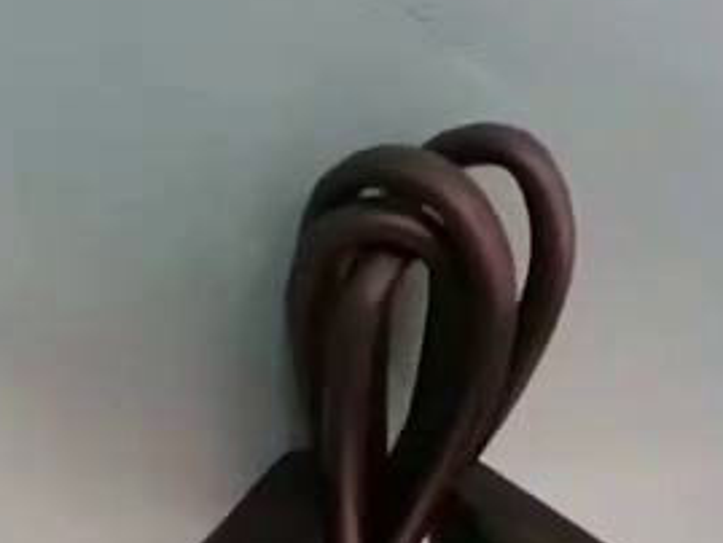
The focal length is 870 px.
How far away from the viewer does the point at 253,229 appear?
0.099 m

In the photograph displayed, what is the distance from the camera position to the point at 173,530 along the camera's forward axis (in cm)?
12.1

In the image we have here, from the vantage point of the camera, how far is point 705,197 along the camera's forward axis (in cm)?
10.7

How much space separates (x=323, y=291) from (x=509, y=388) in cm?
2.5

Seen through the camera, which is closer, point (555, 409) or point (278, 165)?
point (278, 165)

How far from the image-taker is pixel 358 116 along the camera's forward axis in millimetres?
94

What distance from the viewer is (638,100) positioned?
0.323 ft

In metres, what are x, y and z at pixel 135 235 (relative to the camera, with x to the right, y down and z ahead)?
(-0.025, -0.004, 0.097)

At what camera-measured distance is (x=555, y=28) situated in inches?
3.65

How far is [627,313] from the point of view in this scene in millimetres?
114

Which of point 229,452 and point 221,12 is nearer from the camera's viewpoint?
point 221,12

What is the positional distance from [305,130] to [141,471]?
0.172 feet

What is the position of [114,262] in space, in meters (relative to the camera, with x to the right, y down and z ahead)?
(-0.028, -0.001, 0.098)

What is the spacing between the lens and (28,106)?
0.286 feet

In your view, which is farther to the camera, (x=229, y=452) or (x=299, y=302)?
(x=229, y=452)

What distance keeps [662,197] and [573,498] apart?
0.050m

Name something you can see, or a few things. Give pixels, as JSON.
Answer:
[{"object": "strands", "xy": [356, 495]}]
